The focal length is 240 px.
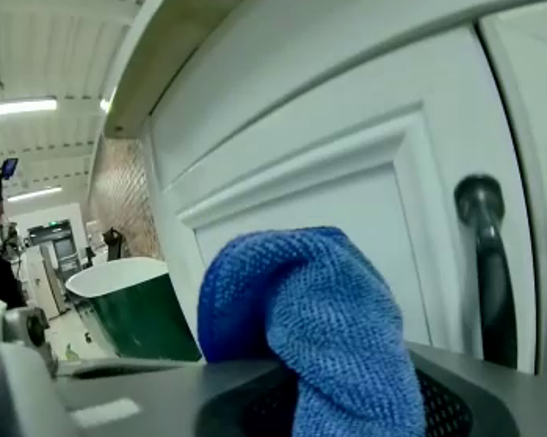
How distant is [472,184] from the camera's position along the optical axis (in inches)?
2.85

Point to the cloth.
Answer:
(326, 361)

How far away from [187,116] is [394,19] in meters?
0.180

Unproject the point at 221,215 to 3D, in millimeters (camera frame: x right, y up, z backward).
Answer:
(-41, 3, -197)

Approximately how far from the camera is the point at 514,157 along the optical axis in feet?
0.171

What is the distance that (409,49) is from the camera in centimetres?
7.5

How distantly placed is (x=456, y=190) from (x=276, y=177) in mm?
98

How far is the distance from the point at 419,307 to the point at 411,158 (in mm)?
70

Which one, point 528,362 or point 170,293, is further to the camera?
point 170,293

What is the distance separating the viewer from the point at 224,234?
200 mm

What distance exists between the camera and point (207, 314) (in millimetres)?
85

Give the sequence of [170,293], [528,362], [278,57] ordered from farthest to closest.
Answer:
[170,293] > [278,57] > [528,362]

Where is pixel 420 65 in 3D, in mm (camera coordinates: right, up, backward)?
(54, 64, -73)

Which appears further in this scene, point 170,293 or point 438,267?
point 170,293

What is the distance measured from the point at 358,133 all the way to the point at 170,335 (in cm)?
136.8

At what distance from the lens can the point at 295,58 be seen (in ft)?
0.380

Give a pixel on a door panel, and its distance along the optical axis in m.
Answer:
(326,196), 0.123 m

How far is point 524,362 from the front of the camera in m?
0.054

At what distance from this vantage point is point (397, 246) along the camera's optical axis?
0.097 metres
